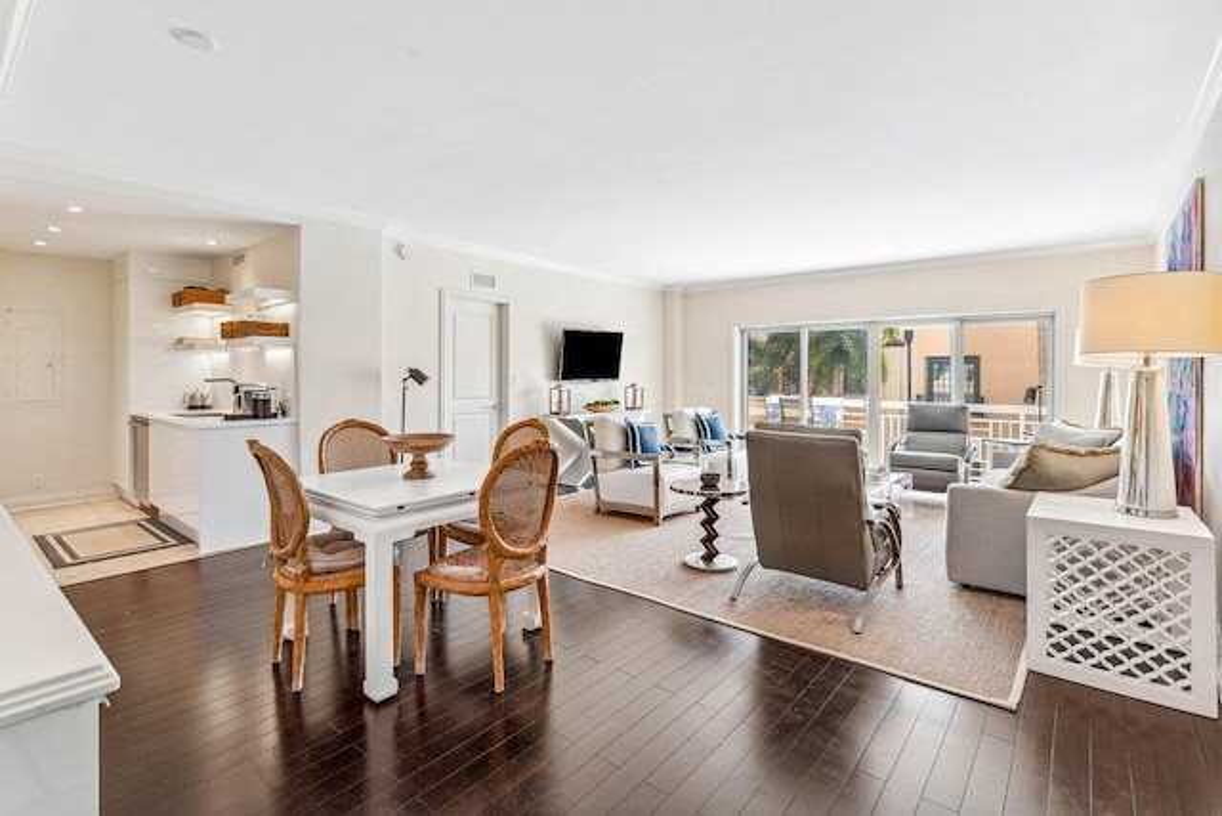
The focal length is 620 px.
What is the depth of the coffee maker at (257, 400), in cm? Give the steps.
Endpoints: (233, 403), (275, 403)
Real size ≈ 32.8 cm
Size in pixels = 275 - 233 = 42 px
Distance = focal length × real size / size in pixels = 620 × 32.8 / 42 = 484.2 cm
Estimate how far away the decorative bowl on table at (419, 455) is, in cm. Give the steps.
Endpoints: (383, 441), (452, 441)
Real size ≈ 32.9 cm
Size in pixels = 452 - 383 = 69 px
Distance = focal length × real size / size in pixels = 620 × 32.9 / 69 = 295.6 cm
